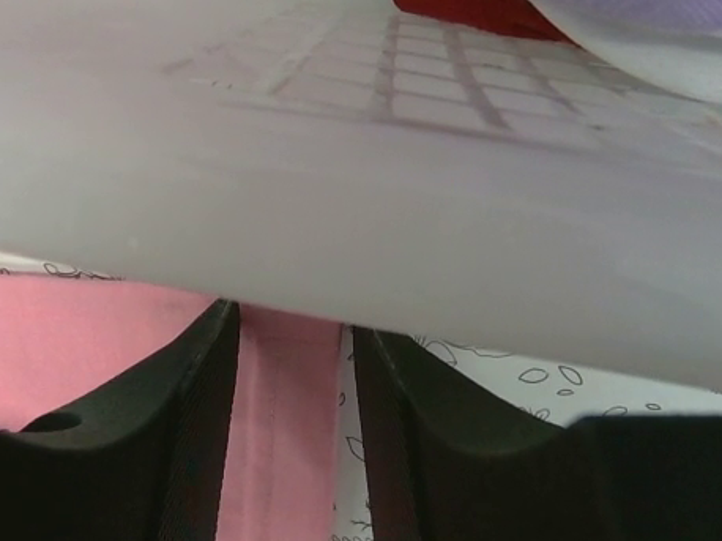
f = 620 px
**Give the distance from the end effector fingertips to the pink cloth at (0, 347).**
8.3 cm

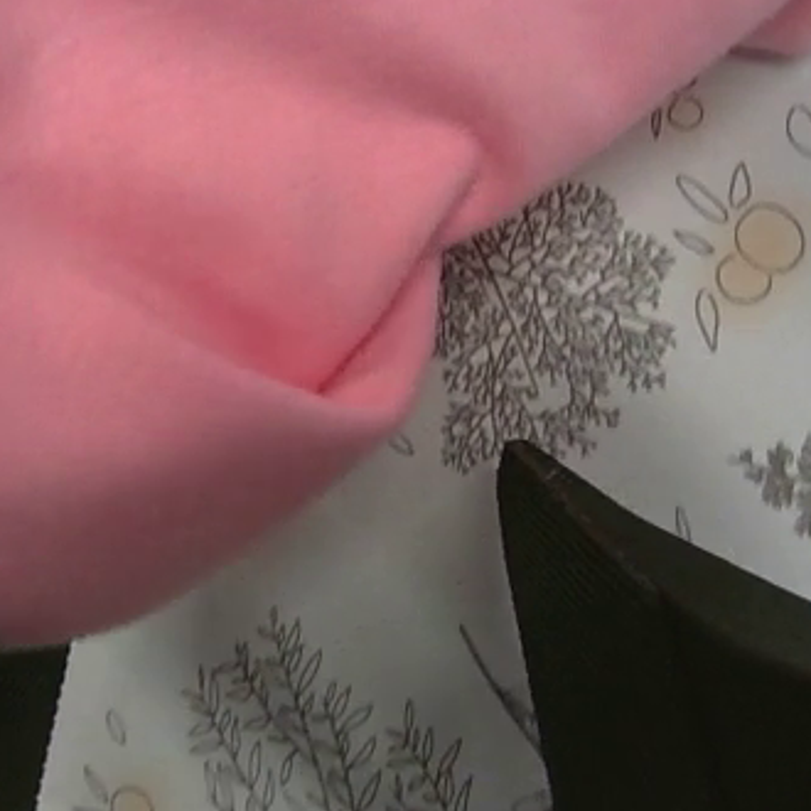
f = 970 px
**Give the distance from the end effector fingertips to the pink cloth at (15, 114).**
7.8 cm

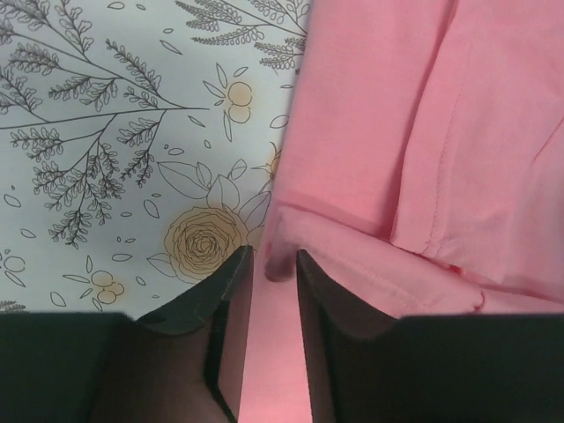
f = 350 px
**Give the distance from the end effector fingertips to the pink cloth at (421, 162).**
8.3 cm

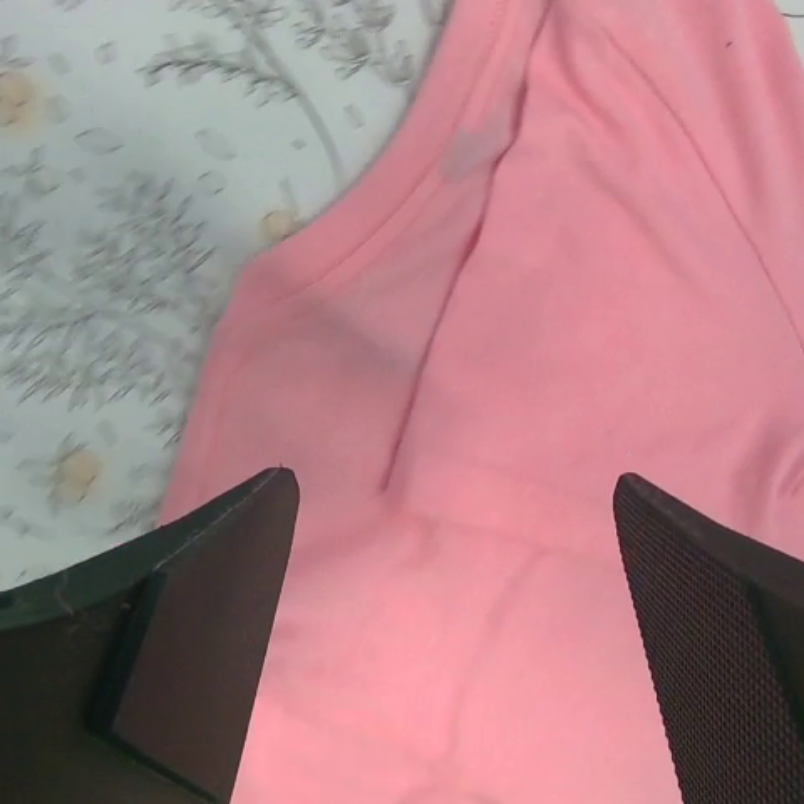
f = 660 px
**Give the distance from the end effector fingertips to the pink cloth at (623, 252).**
13.2 cm

